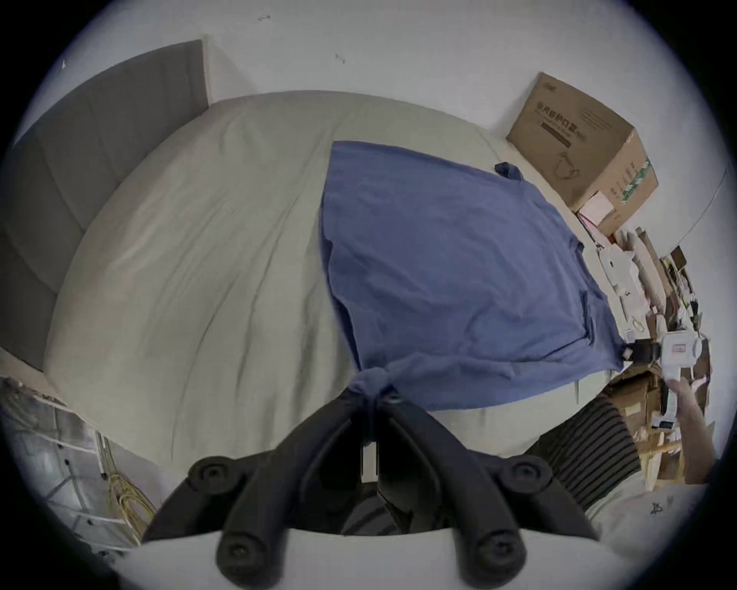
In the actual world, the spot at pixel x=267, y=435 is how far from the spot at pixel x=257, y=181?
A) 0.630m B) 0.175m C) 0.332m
C
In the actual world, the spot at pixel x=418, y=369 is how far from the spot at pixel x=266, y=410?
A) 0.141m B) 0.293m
A
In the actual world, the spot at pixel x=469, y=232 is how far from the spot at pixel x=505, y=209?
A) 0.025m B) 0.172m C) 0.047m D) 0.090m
B
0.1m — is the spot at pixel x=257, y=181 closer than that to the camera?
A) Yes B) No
B
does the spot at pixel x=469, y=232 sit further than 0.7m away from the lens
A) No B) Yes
A
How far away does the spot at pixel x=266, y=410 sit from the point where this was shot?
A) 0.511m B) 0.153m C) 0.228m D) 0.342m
B
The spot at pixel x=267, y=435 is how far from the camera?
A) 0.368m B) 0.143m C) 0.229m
B
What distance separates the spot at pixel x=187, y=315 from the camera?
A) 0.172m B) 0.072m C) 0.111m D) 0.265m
A
